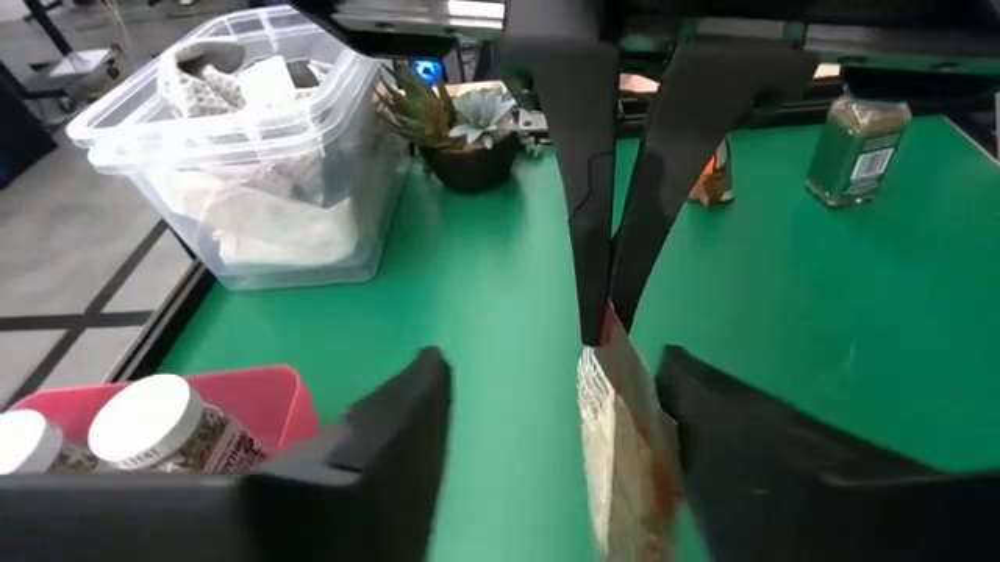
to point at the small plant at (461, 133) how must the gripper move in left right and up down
left by 5.3 centimeters, then up by 2.8 centimeters
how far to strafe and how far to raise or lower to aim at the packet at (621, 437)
right by 1.5 centimeters, then down by 1.3 centimeters
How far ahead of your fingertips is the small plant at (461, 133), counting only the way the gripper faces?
around 41.8 centimeters
